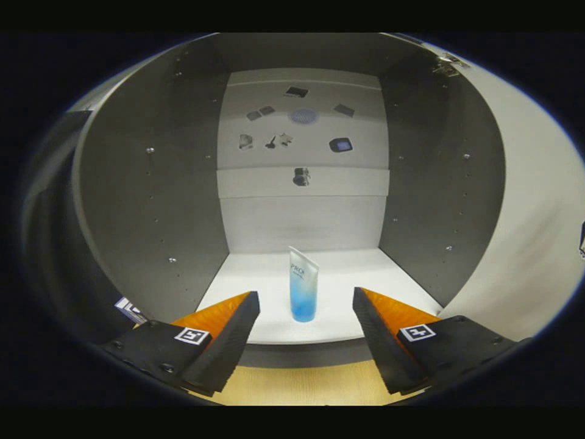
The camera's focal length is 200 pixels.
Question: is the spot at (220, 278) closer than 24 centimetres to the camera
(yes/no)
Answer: No

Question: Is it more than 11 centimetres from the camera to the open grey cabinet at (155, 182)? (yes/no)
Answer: Yes

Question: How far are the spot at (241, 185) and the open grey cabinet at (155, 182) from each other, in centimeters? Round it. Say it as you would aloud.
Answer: Twenty-two centimetres

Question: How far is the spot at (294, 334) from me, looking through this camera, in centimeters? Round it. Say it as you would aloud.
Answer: Twenty-two centimetres

